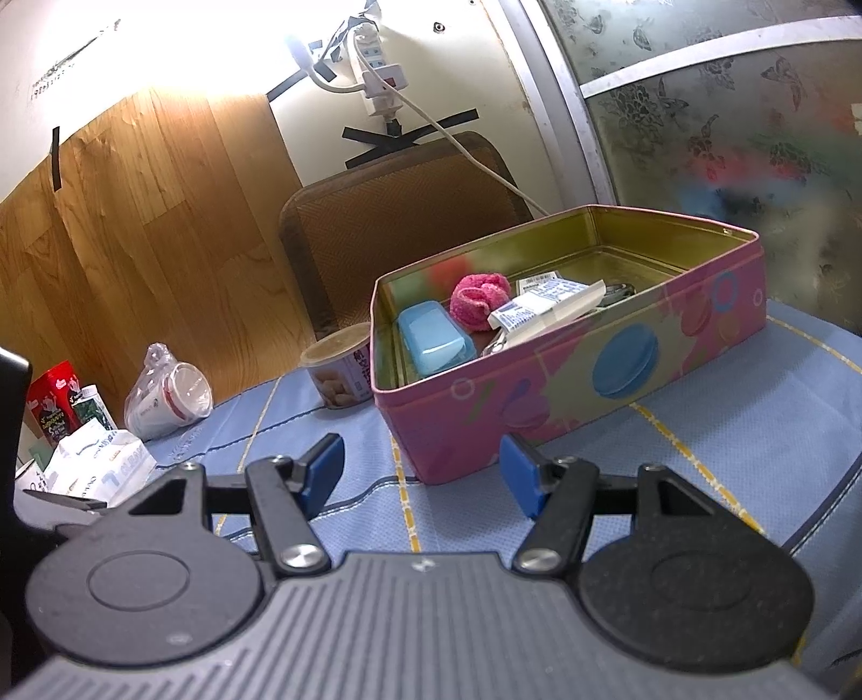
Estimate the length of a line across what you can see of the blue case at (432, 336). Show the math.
Actual span ≈ 5.0 cm
Opposite edges: (406, 347), (458, 326)
Span in pixels = √((458 - 406)² + (347 - 326)²) = 56 px
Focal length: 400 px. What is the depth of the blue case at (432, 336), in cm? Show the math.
Depth = focal length × actual span / span in pixels = 400 × 5.0 / 56 = 35.7 cm
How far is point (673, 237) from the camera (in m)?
0.331
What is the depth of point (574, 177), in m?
0.610
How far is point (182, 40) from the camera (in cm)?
43.2
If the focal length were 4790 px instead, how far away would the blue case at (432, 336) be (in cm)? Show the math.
Depth = focal length × actual span / span in pixels = 4790 × 5.0 / 56 = 427.7 cm
